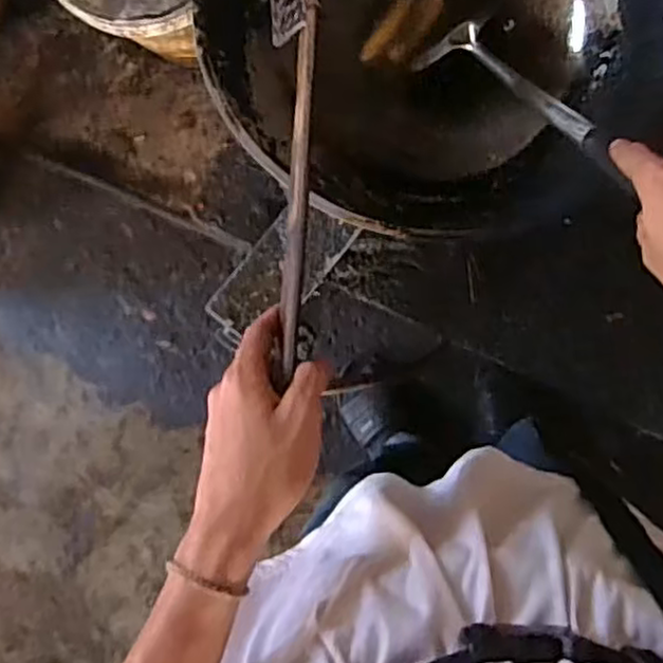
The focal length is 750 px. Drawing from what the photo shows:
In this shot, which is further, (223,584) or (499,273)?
(499,273)

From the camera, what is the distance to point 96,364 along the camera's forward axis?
5.236 feet

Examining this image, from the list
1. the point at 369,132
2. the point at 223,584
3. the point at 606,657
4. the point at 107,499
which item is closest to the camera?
the point at 606,657

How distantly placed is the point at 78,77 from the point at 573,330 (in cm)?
120.3

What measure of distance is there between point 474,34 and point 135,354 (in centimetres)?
108.2

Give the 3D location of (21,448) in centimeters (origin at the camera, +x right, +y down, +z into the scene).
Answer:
(-60.6, 21.7, 162.2)

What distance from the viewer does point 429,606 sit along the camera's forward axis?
420 mm

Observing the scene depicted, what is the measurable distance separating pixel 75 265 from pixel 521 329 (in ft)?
3.303

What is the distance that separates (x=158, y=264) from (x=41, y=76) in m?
0.490

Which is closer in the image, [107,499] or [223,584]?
[223,584]

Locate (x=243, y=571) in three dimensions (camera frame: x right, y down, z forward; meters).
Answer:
(-0.044, 0.122, 0.427)

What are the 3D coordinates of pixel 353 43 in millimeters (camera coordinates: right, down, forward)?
(23, -309, 767)

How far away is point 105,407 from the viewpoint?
1.606 m

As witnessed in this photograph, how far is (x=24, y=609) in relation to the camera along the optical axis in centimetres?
164.8

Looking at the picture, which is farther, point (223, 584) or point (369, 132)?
point (369, 132)

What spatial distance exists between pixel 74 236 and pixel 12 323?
8.75 inches

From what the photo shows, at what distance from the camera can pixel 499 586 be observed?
424 millimetres

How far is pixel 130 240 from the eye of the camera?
5.204ft

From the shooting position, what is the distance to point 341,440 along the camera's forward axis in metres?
1.568

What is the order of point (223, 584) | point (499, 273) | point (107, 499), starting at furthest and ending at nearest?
point (107, 499) → point (499, 273) → point (223, 584)

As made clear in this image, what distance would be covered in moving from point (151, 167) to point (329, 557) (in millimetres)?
1198

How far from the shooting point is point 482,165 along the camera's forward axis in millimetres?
743

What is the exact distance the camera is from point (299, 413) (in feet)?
1.456
